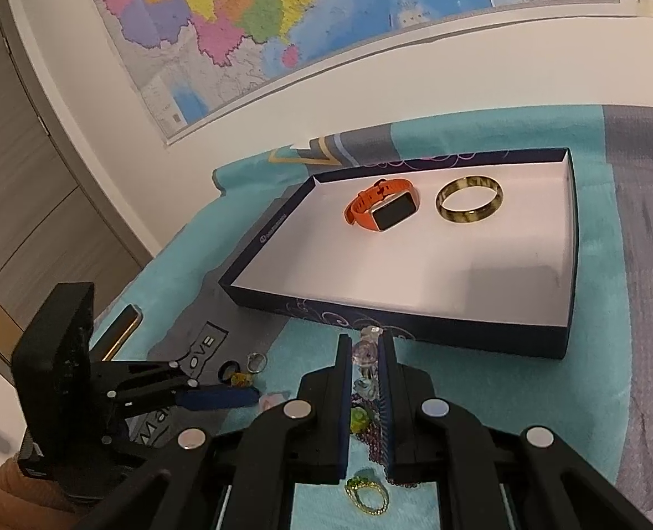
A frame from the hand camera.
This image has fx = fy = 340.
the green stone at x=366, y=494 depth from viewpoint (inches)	5.9
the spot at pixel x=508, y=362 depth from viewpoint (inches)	6.6
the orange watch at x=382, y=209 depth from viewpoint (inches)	11.8
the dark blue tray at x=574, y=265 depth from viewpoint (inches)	6.0
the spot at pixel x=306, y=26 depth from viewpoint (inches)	14.2
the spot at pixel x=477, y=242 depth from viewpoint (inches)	9.6
